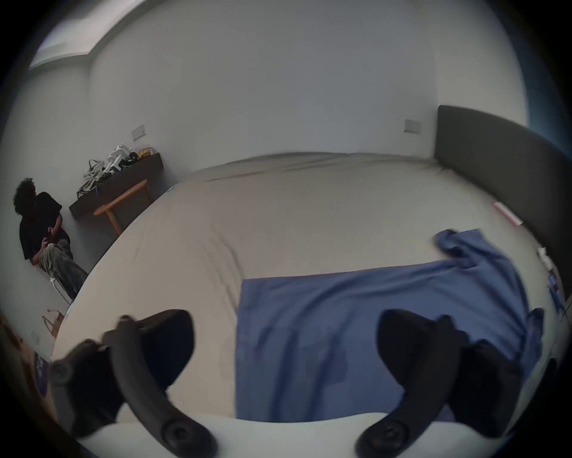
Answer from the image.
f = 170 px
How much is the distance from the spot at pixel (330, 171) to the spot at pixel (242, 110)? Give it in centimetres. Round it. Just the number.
74
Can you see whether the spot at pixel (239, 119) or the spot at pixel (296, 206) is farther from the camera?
spot at pixel (239, 119)
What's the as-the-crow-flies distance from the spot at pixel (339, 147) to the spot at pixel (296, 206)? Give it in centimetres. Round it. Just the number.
82
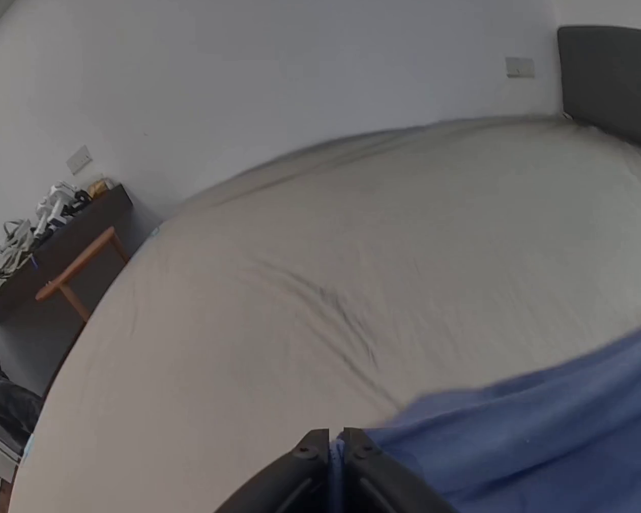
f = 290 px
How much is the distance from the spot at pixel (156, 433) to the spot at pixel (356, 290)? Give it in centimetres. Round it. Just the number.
34
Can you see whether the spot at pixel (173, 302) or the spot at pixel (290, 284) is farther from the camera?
spot at pixel (173, 302)
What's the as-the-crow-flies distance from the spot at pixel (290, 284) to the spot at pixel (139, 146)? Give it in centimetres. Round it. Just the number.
125
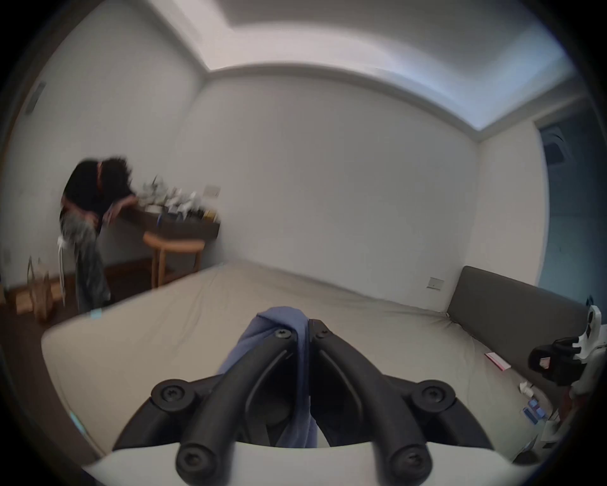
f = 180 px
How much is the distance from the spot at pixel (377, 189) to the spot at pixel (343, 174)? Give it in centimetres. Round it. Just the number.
30
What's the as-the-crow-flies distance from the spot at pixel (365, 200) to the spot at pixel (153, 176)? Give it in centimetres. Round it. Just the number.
213
